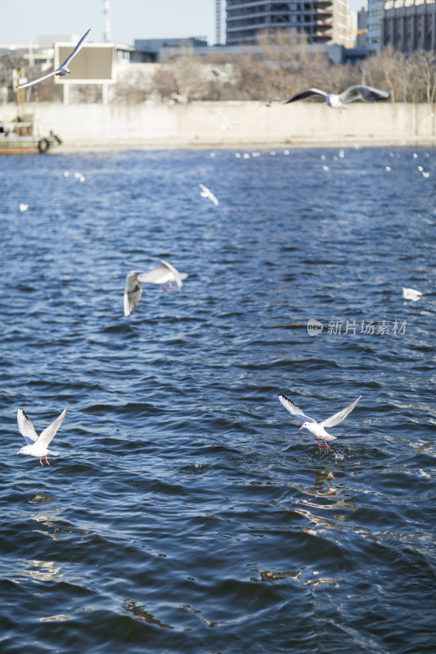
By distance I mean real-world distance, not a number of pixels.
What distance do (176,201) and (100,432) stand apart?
1255 inches

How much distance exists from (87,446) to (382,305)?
349 inches

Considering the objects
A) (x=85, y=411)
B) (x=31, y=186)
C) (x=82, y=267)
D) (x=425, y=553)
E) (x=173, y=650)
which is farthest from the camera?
(x=31, y=186)

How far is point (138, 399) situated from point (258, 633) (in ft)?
18.9

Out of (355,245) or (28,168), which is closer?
(355,245)

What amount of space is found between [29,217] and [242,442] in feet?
88.8

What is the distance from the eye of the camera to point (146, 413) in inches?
456

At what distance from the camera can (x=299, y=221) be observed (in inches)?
1245

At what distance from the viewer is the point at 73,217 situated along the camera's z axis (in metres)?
35.6

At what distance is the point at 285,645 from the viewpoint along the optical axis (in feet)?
21.6

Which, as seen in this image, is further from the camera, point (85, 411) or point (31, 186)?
point (31, 186)

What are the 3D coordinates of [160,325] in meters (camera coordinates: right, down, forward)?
(-1.13, -0.02, 16.58)

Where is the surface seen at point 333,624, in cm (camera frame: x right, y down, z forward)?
(93, 241, 682)

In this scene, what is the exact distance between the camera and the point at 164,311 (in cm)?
1783

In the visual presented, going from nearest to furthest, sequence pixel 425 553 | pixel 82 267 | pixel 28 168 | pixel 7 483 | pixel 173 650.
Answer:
pixel 173 650 < pixel 425 553 < pixel 7 483 < pixel 82 267 < pixel 28 168

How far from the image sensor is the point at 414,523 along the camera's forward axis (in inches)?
330

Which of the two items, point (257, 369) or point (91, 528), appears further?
point (257, 369)

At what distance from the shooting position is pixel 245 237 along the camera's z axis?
27844 mm

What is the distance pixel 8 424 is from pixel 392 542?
5527 millimetres

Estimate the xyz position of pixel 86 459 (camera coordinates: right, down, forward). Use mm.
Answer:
(-1563, 1578, 10000)

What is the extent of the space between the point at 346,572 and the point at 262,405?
14.6 feet

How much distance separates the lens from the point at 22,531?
8.37 m

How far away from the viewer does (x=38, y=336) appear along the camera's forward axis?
51.7ft
